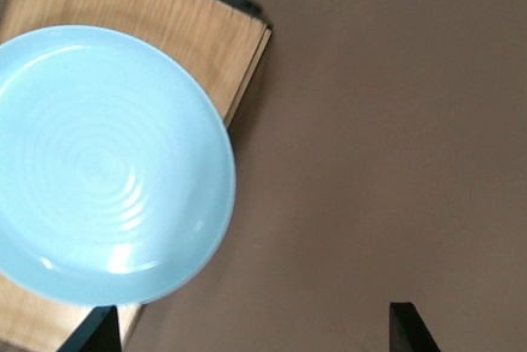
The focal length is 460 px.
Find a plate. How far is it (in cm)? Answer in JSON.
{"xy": [86, 159], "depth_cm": 29.3}
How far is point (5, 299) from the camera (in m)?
0.329
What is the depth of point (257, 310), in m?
0.517
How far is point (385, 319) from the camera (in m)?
0.520
